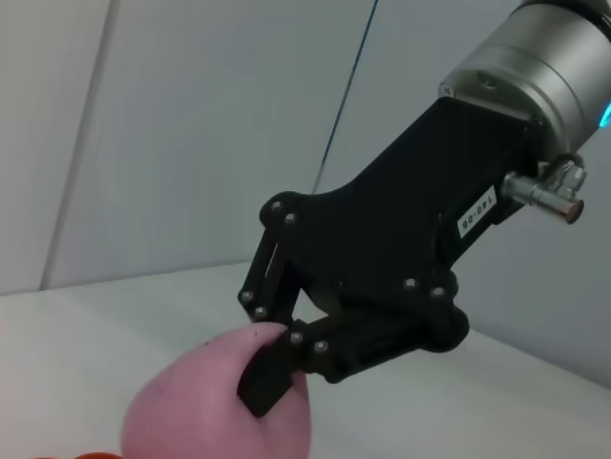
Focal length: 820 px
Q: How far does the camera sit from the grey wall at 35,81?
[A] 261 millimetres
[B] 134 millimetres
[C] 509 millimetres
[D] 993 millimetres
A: [C]
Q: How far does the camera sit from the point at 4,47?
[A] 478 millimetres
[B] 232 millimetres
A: [A]
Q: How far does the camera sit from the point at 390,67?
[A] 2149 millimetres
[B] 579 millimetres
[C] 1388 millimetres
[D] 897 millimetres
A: [D]
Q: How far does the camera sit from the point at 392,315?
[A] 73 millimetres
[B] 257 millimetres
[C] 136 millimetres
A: [B]
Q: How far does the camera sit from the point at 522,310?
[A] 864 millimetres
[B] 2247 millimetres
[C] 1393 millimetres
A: [A]
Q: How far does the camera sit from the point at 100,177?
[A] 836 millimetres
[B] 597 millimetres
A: [B]
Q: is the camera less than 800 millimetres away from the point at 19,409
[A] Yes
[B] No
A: [A]
